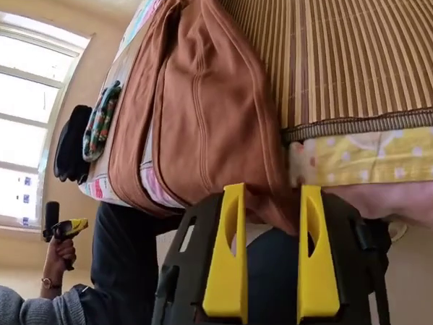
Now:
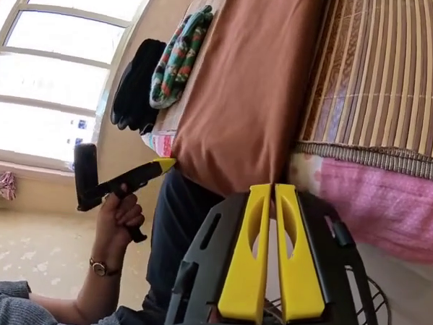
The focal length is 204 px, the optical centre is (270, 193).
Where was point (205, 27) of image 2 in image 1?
[116, 97]
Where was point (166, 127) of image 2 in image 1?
[97, 174]
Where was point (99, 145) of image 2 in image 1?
[44, 198]
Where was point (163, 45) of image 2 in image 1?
[89, 110]
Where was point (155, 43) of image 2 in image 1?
[84, 109]
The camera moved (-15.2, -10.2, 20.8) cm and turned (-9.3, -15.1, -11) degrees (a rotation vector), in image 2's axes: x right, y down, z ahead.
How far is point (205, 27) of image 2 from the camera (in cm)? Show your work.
Same point in image 1: (116, 97)
Lens distortion: too large to triangulate
Depth by eye ≈ 39.6 cm
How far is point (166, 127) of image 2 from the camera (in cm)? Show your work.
Same point in image 1: (97, 174)
Lens distortion: too large to triangulate
Depth by eye ≈ 49.3 cm
